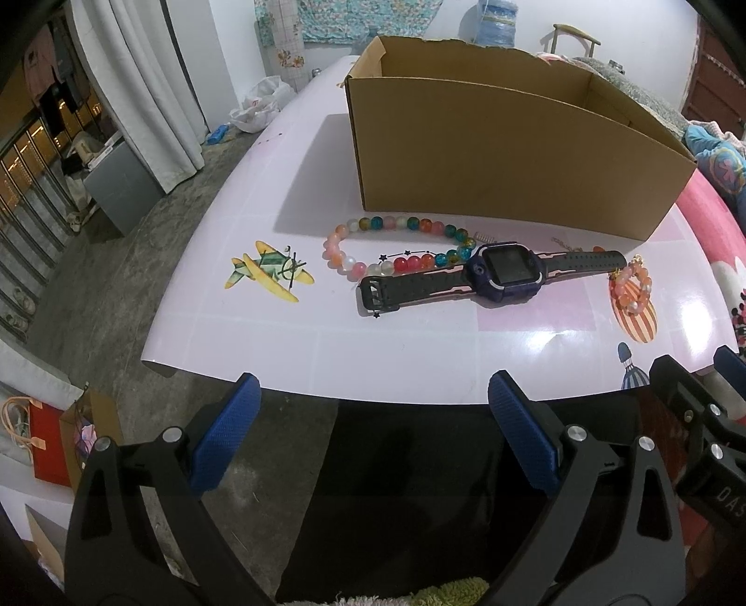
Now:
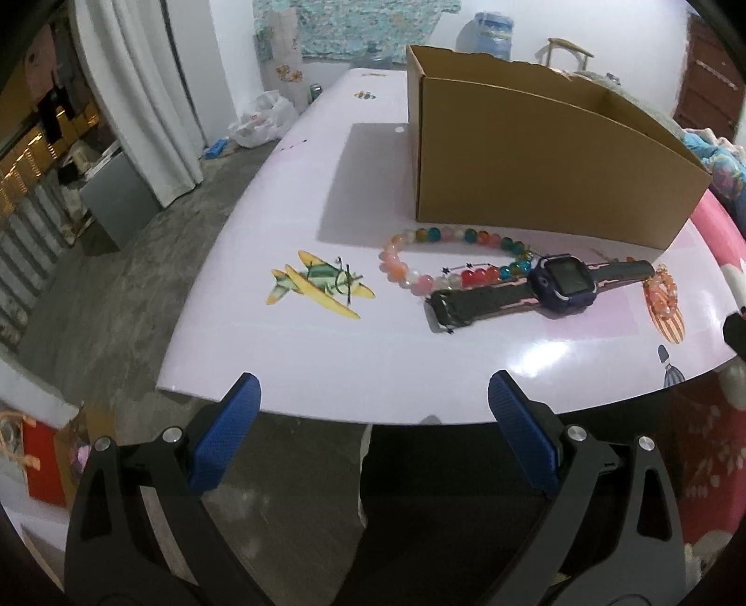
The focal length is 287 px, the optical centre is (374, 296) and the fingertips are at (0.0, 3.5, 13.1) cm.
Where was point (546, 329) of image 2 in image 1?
[478, 318]
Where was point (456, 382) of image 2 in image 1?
[379, 365]
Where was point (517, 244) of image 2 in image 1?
[460, 232]
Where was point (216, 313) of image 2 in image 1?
[187, 296]
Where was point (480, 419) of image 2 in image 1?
[398, 401]
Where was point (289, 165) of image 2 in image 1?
[262, 159]
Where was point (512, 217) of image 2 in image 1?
[468, 205]
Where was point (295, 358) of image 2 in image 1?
[242, 335]
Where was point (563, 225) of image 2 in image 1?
[523, 213]
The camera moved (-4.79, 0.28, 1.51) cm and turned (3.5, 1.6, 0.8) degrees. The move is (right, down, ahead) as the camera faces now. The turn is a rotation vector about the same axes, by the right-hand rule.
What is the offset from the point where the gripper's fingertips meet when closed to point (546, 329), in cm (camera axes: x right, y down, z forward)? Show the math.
Match in image 1: (478, 318)
Lens distortion: too large to triangulate
Depth by eye ≈ 16.0 cm
Right of the camera ≈ 11.0 cm
Down from the camera ≈ 2.1 cm
Offset = (right, down, depth) - fingertips = (11.0, 2.1, 16.0) - (0.0, 3.5, 13.1) = (11.0, -1.4, 2.9) cm
Is that point where the fingertips would close? no
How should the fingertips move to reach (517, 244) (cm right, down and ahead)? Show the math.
Match in image 1: (460, 232)
Lens distortion: too large to triangulate
Depth by eye ≈ 19.1 cm
Right of the camera ≈ 10.5 cm
Down from the camera ≈ -3.9 cm
Offset = (right, down, depth) - fingertips = (10.5, -3.9, 19.1) - (0.0, 3.5, 13.1) = (10.5, -7.4, 6.0) cm
Is that point where the fingertips would close? no
